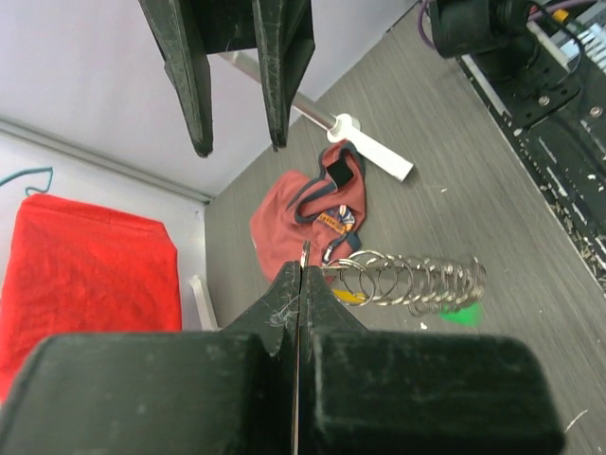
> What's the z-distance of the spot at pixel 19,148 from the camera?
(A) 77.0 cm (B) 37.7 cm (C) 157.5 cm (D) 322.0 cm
A
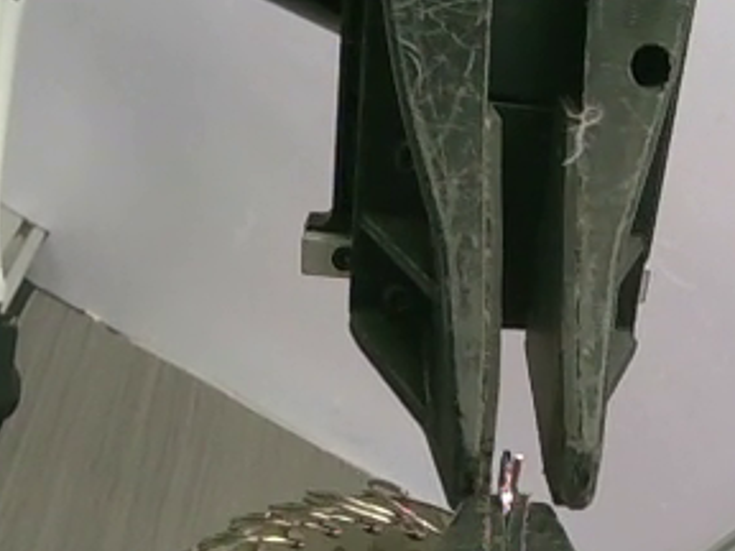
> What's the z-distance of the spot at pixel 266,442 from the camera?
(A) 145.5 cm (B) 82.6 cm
B
